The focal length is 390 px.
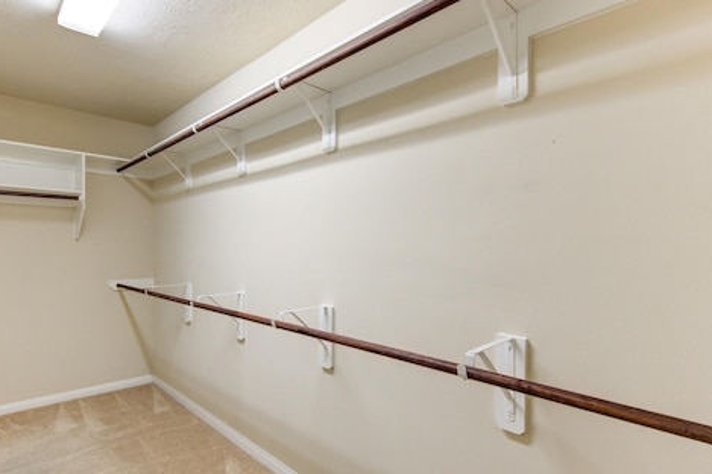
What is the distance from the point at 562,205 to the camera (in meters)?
1.23

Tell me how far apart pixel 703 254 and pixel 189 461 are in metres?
2.43

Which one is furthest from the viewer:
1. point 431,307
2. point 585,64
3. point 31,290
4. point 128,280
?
point 128,280

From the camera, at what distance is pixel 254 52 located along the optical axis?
86.7 inches

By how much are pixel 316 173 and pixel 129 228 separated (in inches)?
87.9

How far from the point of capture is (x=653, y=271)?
1.09m

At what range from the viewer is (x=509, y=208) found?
1325 millimetres

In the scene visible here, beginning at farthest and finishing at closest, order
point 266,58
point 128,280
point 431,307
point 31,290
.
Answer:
1. point 128,280
2. point 31,290
3. point 266,58
4. point 431,307

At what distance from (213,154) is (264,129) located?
0.63m

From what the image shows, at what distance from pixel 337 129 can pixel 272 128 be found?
0.48 meters

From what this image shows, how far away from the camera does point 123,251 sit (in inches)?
126

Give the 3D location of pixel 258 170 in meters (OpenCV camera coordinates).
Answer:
(-0.57, -0.37, 2.23)

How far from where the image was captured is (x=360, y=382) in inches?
66.9

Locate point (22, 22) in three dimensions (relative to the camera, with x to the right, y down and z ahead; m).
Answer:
(-1.61, -1.03, 1.79)

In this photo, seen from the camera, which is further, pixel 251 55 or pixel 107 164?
pixel 107 164

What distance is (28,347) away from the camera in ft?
8.80

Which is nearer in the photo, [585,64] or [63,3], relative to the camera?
[585,64]

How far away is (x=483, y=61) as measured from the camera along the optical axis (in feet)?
4.57

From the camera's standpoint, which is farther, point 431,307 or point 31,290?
point 31,290

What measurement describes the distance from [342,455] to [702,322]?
139 centimetres

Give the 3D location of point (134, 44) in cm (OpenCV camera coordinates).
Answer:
(-119, -102, 205)

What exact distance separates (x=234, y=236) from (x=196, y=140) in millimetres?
706

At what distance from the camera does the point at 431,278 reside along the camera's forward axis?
1.48 metres
